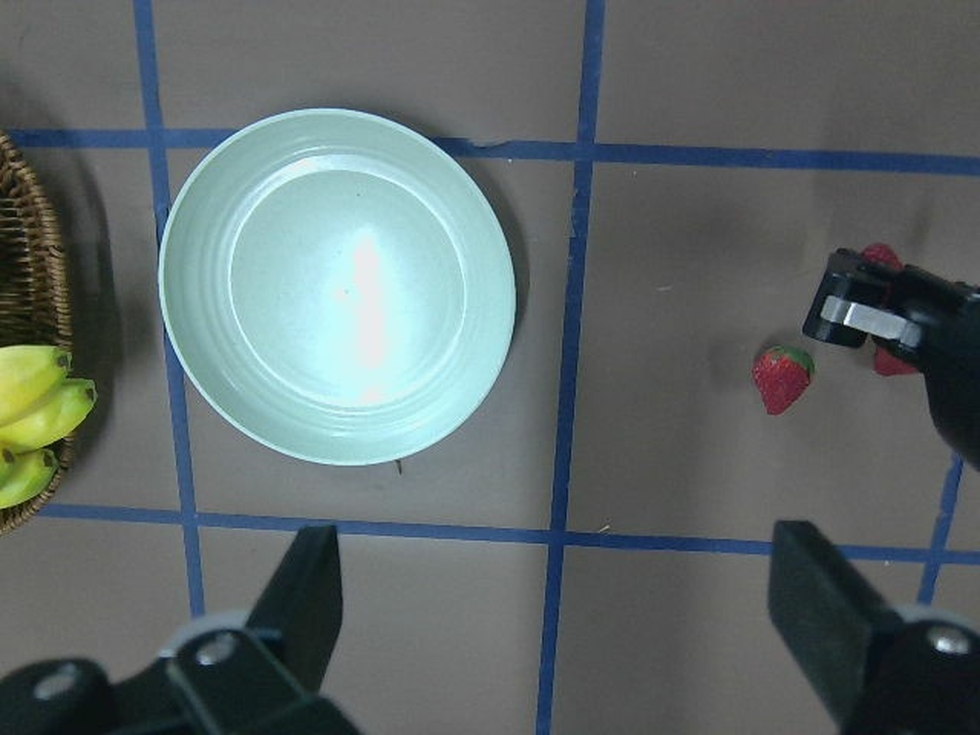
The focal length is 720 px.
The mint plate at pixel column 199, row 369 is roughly 19.9 centimetres across.
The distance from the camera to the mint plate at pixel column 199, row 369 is 41.2 centimetres.
